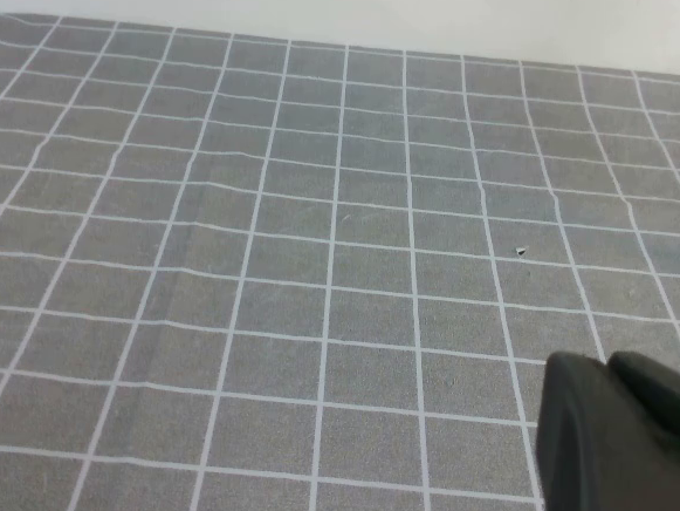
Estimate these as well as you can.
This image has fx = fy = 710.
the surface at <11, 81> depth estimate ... 0.554 m.
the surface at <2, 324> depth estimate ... 0.366 m.
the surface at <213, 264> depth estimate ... 0.411 m.
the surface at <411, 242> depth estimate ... 0.440 m.
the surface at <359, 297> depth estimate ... 0.400 m.
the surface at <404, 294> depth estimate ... 0.404 m.
